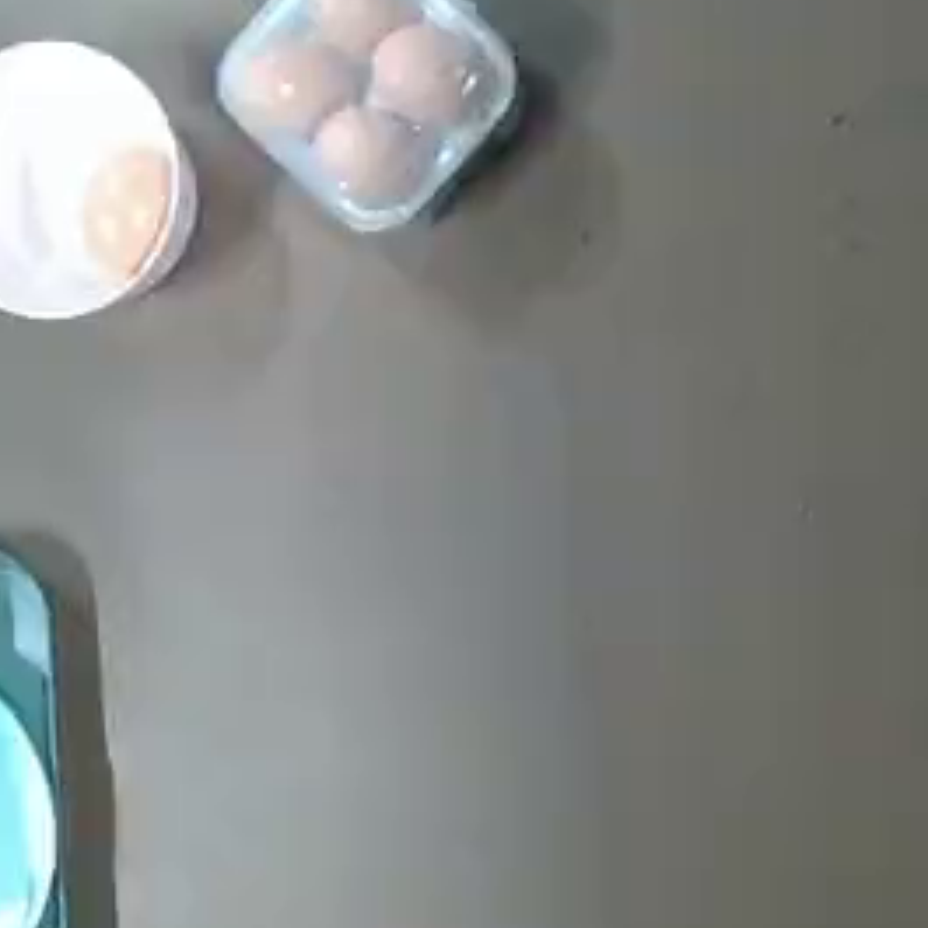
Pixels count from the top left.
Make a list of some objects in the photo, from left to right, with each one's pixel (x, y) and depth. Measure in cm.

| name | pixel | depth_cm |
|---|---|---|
| egg | [127, 201] | 59.4 |
| egg | [288, 85] | 55.7 |
| egg | [372, 155] | 56.0 |
| egg | [421, 71] | 55.6 |

